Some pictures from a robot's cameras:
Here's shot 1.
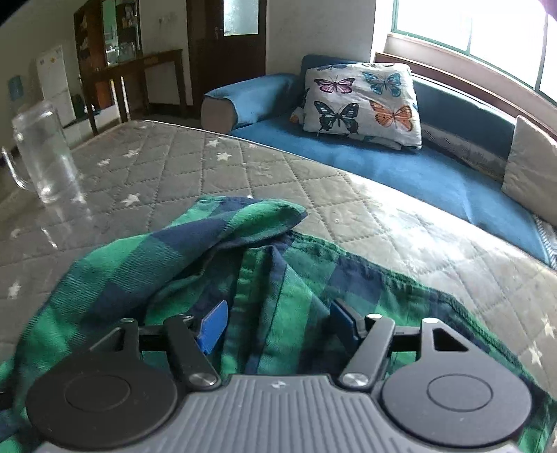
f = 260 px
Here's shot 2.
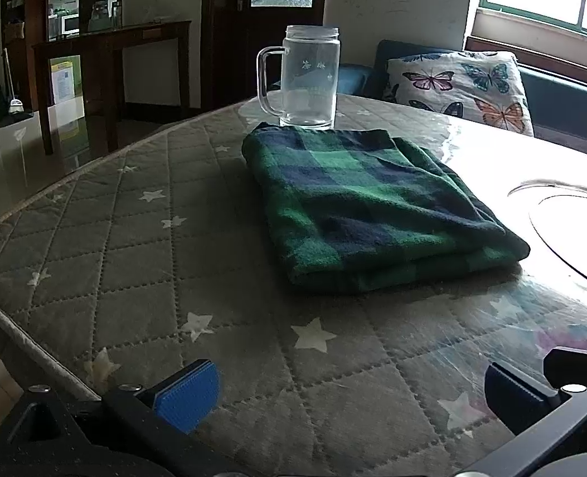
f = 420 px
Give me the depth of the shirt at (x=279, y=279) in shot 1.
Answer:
Maybe 175 mm.
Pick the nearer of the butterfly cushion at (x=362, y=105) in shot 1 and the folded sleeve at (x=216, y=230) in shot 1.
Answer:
Pretty sure it's the folded sleeve.
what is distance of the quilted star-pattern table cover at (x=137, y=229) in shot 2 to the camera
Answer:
Roughly 339 mm.
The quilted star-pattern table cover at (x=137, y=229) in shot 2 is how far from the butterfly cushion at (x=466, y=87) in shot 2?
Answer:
1659 mm
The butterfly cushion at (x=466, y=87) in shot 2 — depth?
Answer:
Depth: 1598 mm.
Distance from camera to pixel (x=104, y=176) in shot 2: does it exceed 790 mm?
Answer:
no
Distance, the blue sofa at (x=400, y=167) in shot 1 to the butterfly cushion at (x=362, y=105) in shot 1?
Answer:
Around 383 mm, point to point.
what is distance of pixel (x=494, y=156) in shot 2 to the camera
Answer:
Roughly 530 mm from the viewpoint.
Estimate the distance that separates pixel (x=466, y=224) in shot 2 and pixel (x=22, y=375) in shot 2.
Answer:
My estimate is 333 mm.
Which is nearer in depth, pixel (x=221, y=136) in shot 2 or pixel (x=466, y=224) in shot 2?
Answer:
Pretty sure it's pixel (x=466, y=224) in shot 2.
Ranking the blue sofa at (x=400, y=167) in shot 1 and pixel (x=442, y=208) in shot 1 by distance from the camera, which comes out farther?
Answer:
The blue sofa at (x=400, y=167) in shot 1 is the farther one.
